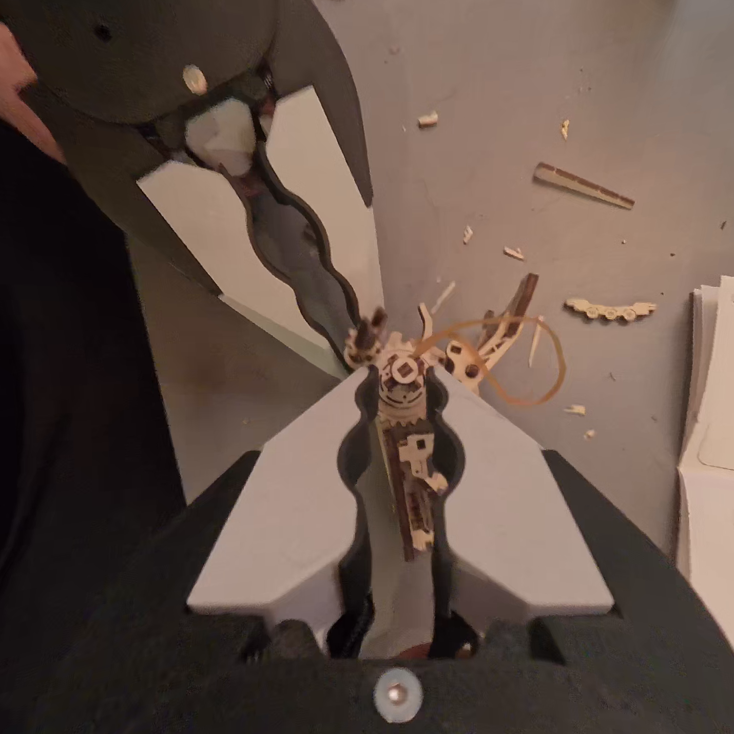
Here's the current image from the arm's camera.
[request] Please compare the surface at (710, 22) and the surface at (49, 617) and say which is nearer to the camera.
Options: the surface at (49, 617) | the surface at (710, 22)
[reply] the surface at (49, 617)
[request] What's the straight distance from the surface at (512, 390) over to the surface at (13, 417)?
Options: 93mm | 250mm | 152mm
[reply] 250mm
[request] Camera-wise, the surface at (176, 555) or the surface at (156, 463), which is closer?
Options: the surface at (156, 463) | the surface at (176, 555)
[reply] the surface at (176, 555)
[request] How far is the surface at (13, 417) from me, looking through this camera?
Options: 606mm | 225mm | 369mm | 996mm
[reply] 225mm
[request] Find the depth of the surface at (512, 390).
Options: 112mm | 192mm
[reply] 192mm
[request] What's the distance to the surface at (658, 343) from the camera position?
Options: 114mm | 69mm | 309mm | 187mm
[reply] 187mm
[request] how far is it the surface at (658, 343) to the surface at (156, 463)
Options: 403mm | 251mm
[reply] 251mm
